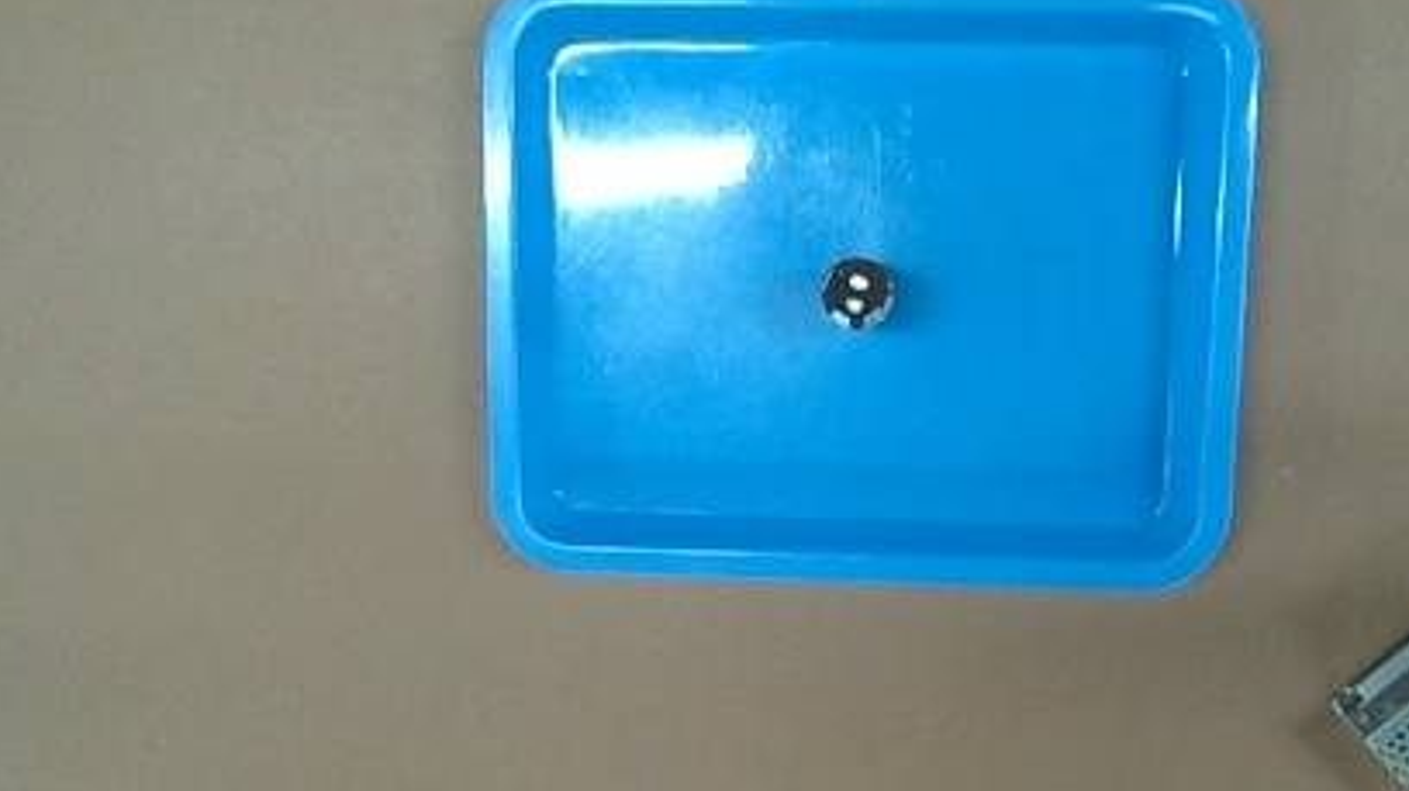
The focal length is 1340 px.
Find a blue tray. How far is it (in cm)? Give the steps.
Location: (1020, 153)
Endpoints: (488, 283), (1244, 283)
Size in the image = 1244 - 488 = 756 px
True size: about 33.0 cm
Distance from the camera = focal length * true size / size in the image = 1340 * 33.0 / 756 = 58.5 cm
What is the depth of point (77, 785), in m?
0.674
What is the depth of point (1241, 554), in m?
0.622
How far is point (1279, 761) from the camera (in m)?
0.635
